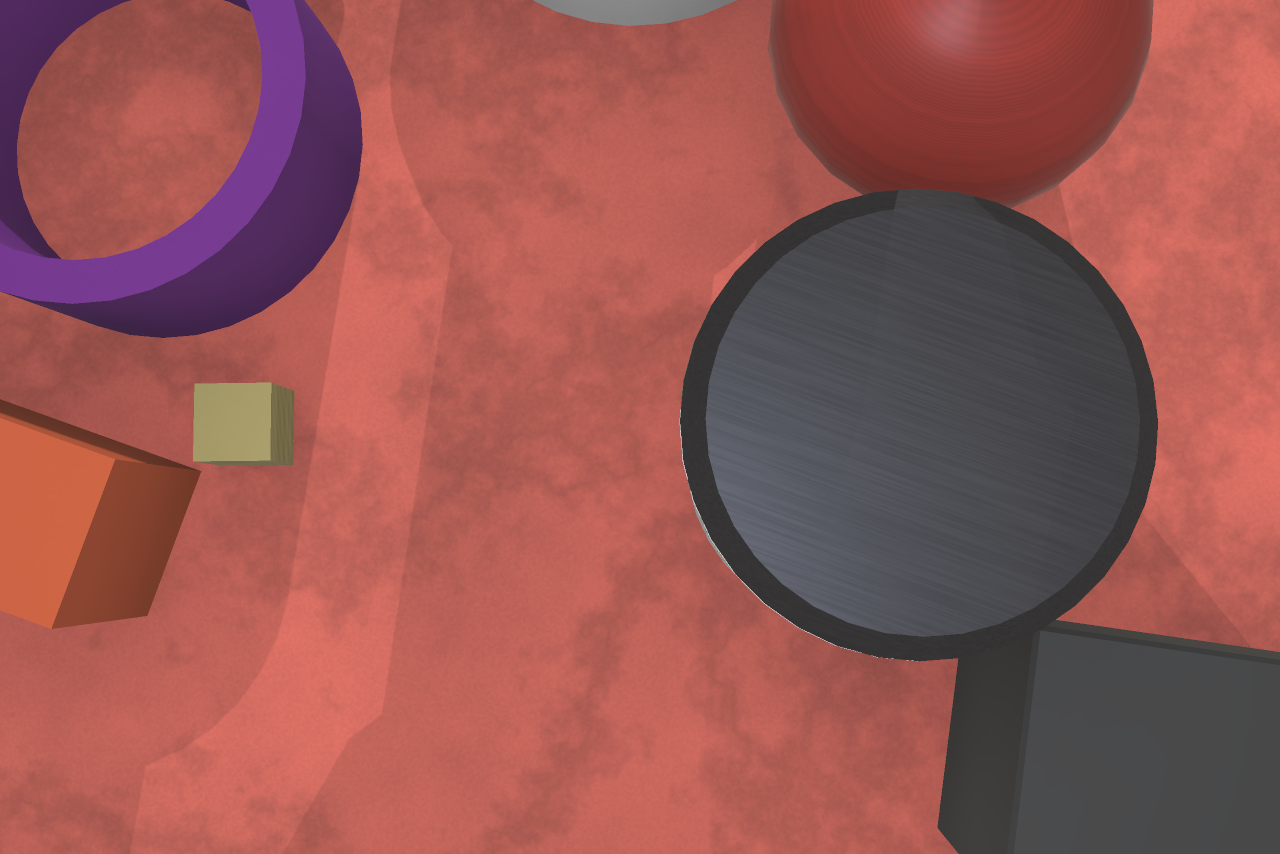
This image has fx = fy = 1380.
Camera distance of the can @ x=918, y=425 in mm? 211 mm
How far does the can @ x=918, y=425 sit from the block @ x=243, y=424 in mm? 165 mm
Guess how far the block @ x=243, y=424 is from the lens. In mm, please. 310 mm
From the camera, how far is the surface at x=189, y=88 in mm? 336 mm
